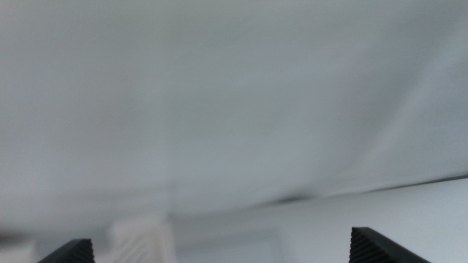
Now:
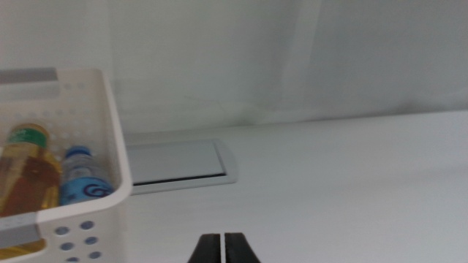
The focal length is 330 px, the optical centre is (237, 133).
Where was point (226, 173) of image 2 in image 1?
out of view
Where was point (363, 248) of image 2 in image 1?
out of view
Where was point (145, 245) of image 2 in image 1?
out of view
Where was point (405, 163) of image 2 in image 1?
out of view
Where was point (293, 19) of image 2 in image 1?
[363, 148]
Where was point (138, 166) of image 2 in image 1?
out of view
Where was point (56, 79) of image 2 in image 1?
out of view
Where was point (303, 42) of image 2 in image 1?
[370, 162]
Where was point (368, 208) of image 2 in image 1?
out of view
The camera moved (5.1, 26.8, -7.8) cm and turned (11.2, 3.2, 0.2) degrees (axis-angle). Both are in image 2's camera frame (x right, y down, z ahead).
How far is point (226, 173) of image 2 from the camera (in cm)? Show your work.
Match in image 1: out of view, so can't triangulate
Depth by eye ≈ 45.7 cm
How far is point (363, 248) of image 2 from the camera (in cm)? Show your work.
Match in image 1: out of view, so can't triangulate
Depth by eye ≈ 36.3 cm
